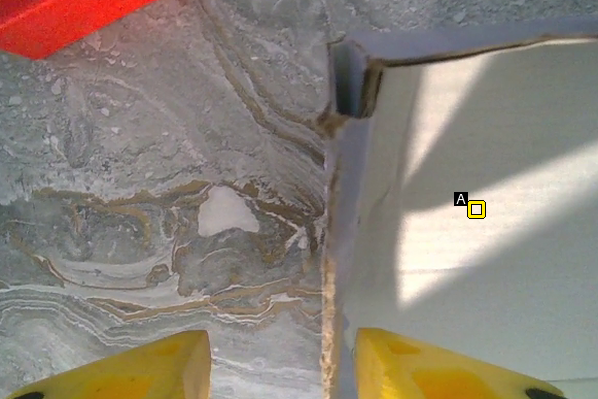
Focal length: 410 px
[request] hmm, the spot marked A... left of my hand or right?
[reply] Right
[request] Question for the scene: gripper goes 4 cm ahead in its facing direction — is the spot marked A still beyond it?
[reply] Yes
